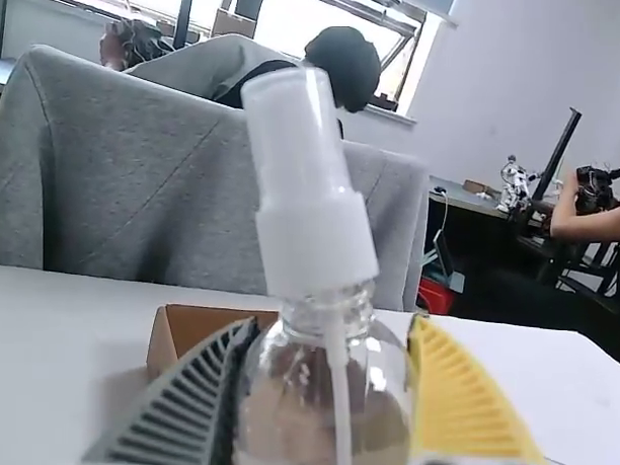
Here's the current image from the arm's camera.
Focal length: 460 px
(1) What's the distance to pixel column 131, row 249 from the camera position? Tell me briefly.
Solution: The distance from the camera to pixel column 131, row 249 is 48.3 cm.
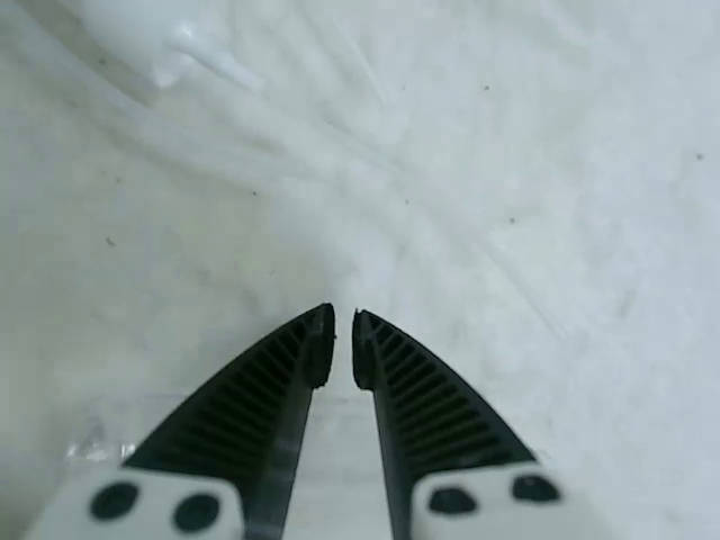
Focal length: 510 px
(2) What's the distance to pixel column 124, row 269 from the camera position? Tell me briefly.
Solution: The distance from the camera to pixel column 124, row 269 is 14.4 cm.
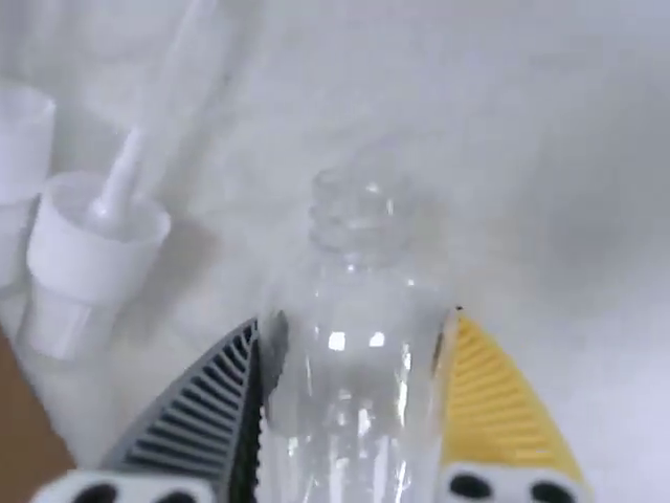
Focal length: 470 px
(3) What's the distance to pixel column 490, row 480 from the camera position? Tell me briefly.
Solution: The distance from the camera to pixel column 490, row 480 is 7.6 cm.
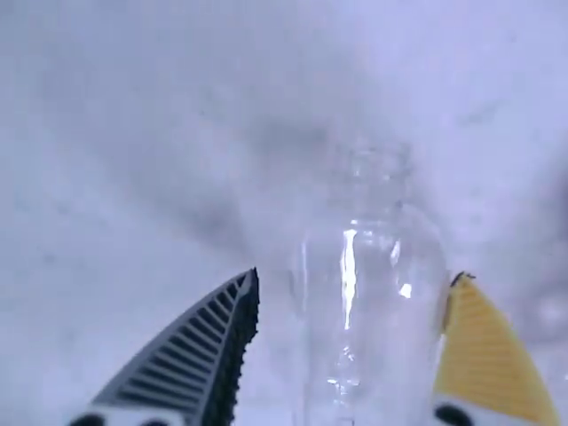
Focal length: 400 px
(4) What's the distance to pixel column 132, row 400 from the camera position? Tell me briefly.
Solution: The distance from the camera to pixel column 132, row 400 is 7.9 cm.
